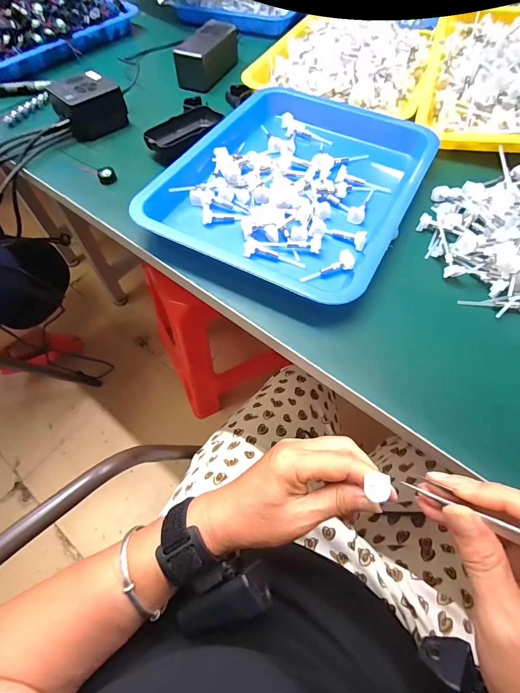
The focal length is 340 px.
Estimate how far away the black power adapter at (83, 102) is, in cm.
47.0
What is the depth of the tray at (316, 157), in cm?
40.6
